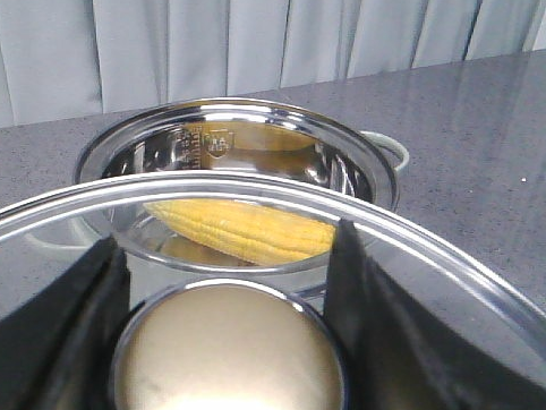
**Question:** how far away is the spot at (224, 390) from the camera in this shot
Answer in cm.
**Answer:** 9.2 centimetres

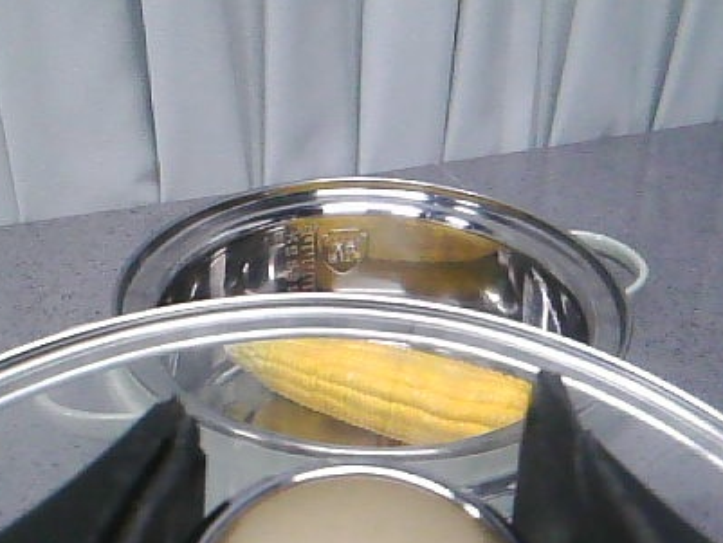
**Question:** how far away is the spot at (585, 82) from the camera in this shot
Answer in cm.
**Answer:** 90.7 centimetres

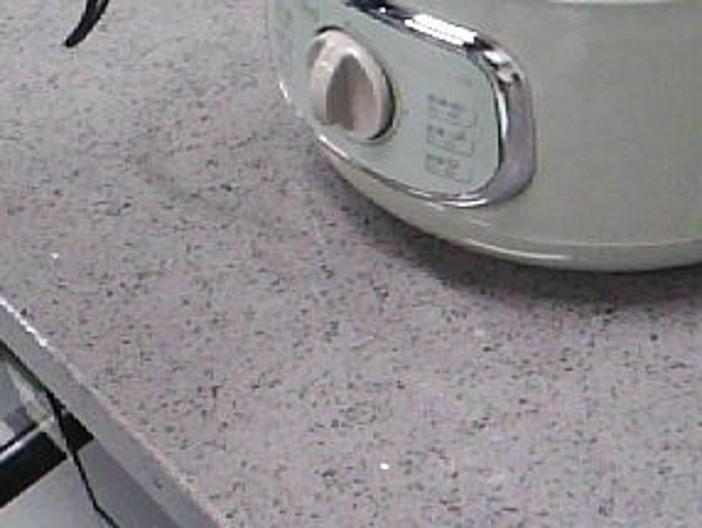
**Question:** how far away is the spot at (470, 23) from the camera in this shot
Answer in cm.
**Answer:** 35.5 centimetres

